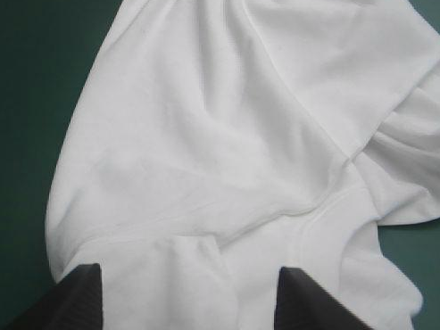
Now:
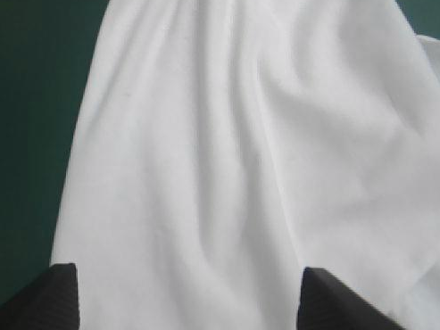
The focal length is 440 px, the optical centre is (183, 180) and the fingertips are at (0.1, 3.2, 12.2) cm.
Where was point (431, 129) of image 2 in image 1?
out of view
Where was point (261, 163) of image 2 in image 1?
[254, 45]
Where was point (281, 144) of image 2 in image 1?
[269, 38]
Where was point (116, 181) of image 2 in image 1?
[131, 78]
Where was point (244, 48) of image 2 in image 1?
out of view
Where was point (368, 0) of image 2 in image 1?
out of view
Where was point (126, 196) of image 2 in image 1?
[139, 87]
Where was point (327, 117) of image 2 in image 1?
[302, 15]
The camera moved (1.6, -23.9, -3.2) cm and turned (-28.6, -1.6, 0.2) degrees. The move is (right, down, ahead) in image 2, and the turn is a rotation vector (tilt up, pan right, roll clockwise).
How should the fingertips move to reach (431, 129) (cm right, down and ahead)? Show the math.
In image 1: out of view, so can't triangulate
Depth by eye ≈ 27.5 cm
Right of the camera ≈ 15.3 cm
Down from the camera ≈ -3.2 cm
Offset = (right, down, depth) − fingertips = (15.3, -3.2, 27.5) − (0.1, 3.2, 12.2) = (15.2, -6.4, 15.3) cm
If I closed now, would that point be between the fingertips? no
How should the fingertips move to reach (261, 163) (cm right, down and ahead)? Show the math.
In image 1: (254, 45)
Lens distortion: small
Corrected for the turn = (254, 45) rotated by (28.6, 1.6, -0.2) degrees = (295, -273)
Disparity in y = -273 − 163 = -436 px
Pixels from centre = -273 − 180 = -453 px
Depth = (focal length × move down − pixels from centre × move ahead) ÷ disparity = (440 × (-23.9) − (-453) × (-3.2)) ÷ (-436) = (-10516 − 1449.6) ÷ (-436) = -11965.6 ÷ (-436) = 27.4 cm
Right of the camera = (x − centre x) × depth ÷ focal length = (261 − 183) × 27.4 ÷ 440 = 4.9 cm
Down from the camera = (y − centre y) × depth ÷ focal length = (163 − 180) × 27.4 ÷ 440 = -1.1 cm
Offset = (right, down, depth) − fingertips = (4.9, -1.1, 27.4) − (0.1, 3.2, 12.2) = (4.8, -4.3, 15.2) cm
If I closed now, would that point be between the fingertips? no
